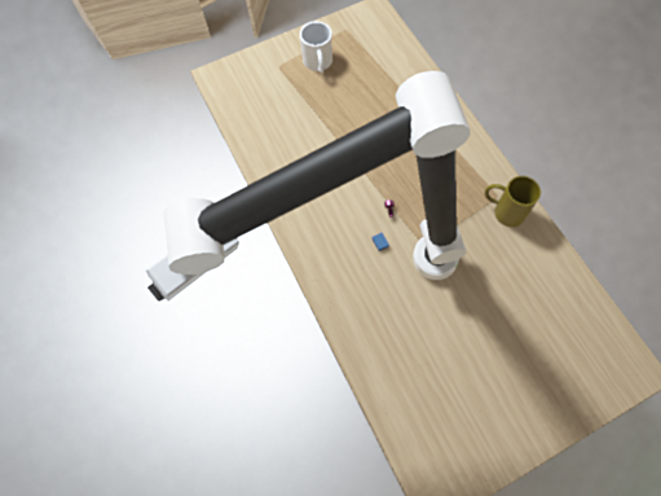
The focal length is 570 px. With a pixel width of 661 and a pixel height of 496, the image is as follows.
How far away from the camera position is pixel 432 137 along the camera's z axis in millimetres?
655

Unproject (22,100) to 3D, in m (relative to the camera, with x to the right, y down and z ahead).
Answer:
(-1.231, -0.592, 2.250)

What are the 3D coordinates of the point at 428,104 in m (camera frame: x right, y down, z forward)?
(0.115, -0.168, 0.647)

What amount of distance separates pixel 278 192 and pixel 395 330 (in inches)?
22.24

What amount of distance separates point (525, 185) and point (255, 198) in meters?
0.708

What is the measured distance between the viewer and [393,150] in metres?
0.673

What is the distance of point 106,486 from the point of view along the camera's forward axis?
1.734 m

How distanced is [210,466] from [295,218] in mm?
903

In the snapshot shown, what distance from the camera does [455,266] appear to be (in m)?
1.175

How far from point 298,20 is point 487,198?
1.502m

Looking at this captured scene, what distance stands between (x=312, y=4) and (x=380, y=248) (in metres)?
1.586

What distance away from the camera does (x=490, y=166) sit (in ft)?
4.250

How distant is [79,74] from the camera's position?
2288 mm

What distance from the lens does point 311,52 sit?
1343mm

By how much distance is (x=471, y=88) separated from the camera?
2.201 metres

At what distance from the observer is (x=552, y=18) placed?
7.599 feet

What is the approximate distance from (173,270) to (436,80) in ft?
1.324

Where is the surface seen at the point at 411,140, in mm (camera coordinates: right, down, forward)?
(97, -128, 664)
